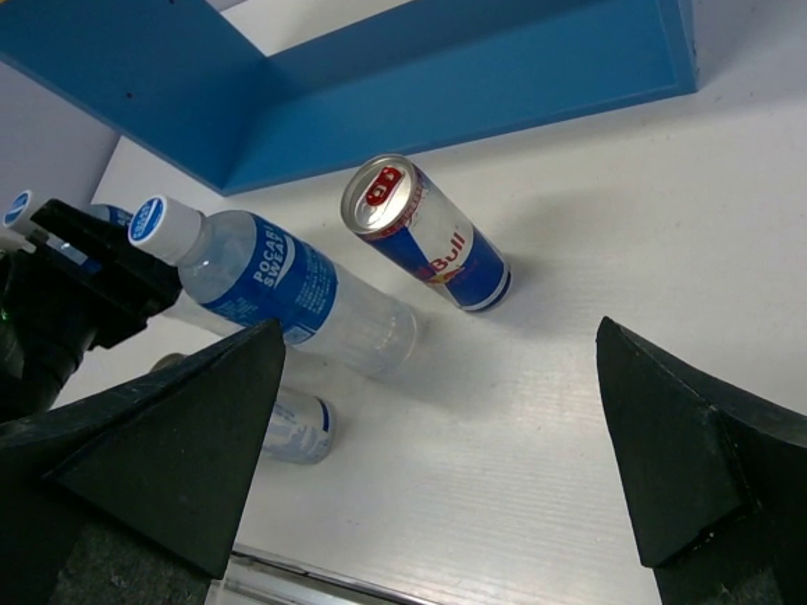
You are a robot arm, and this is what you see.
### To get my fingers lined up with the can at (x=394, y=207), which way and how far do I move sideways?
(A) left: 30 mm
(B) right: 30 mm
(A) left: 30 mm

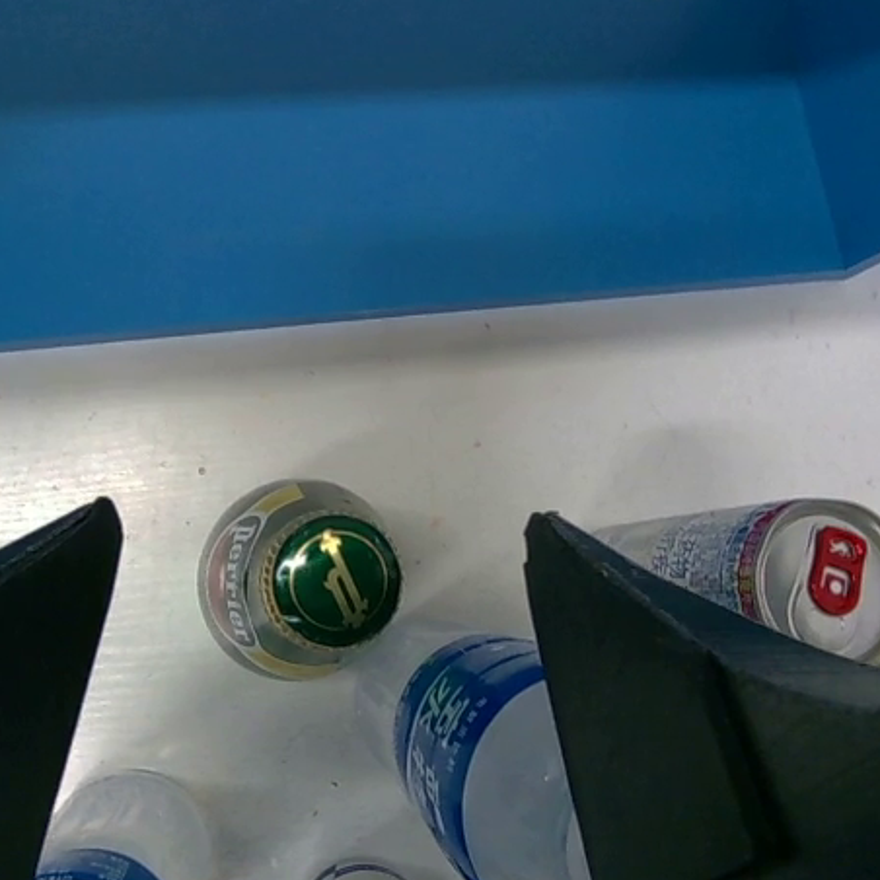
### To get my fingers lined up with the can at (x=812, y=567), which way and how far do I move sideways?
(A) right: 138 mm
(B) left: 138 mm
(A) right: 138 mm

